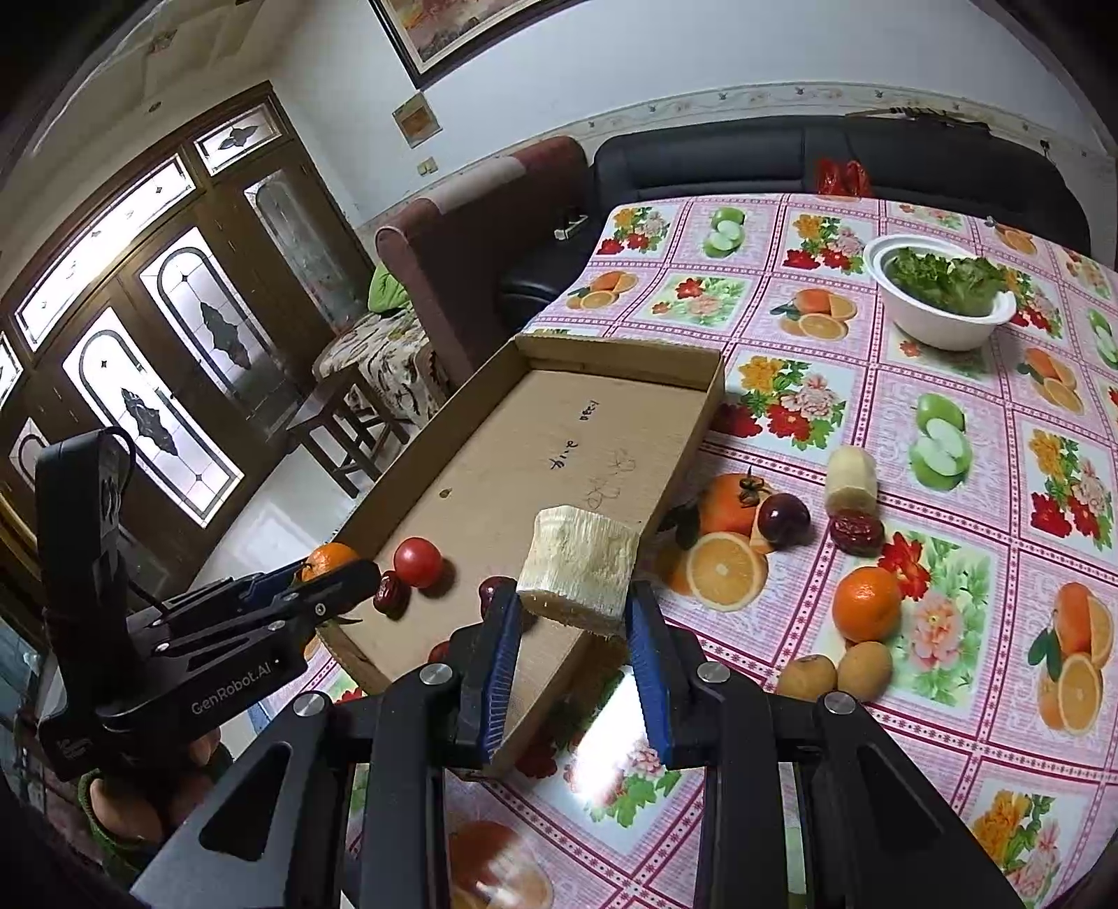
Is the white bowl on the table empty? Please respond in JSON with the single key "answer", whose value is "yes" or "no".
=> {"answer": "no"}
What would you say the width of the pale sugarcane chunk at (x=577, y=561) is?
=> 29 millimetres
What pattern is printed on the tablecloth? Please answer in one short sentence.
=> The tablecloth has a pink grid pattern filled with pictures of flowers and fruit.
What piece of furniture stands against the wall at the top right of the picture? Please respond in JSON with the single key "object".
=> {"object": "black sofa"}
